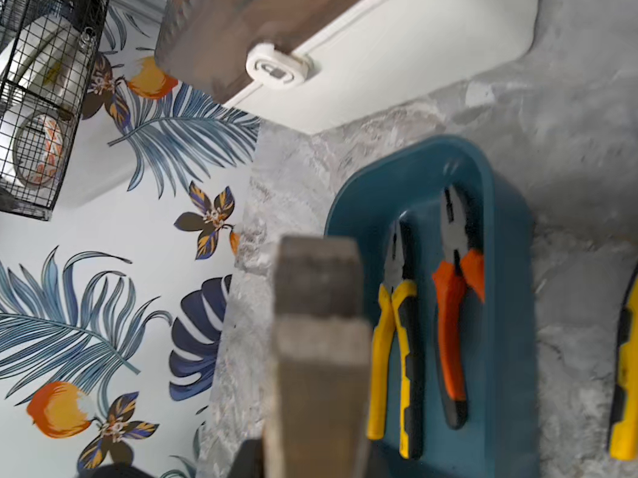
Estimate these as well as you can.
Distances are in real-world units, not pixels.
Q: Determine the distance from the spot at 415,254 to the spot at 621,329.
A: roughly 6.5 inches
Q: What is the Euclidean distance between the spot at 406,443 and the spot at 579,279?
A: roughly 6.3 inches
Q: Find the distance between the spot at 340,169 and the camera.
A: roughly 19.4 inches
Q: How far back from the lens is the spot at 415,254?
A: roughly 14.1 inches
Q: How far is the spot at 517,391 from me, looking through this camera?
A: roughly 9.0 inches
